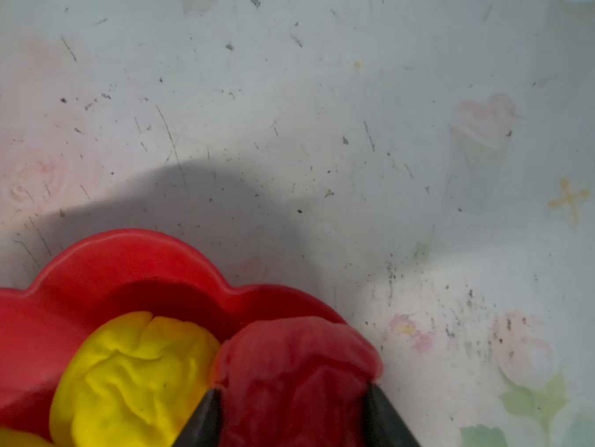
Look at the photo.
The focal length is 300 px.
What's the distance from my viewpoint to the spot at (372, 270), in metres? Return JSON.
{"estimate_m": 0.182}

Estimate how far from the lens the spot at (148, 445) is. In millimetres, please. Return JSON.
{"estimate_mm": 109}

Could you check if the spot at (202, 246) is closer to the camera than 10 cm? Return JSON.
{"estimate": false}

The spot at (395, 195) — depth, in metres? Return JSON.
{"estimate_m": 0.187}

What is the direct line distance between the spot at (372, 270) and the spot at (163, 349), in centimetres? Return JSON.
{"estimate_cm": 12.0}

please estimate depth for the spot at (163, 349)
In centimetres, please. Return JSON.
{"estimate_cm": 12.2}

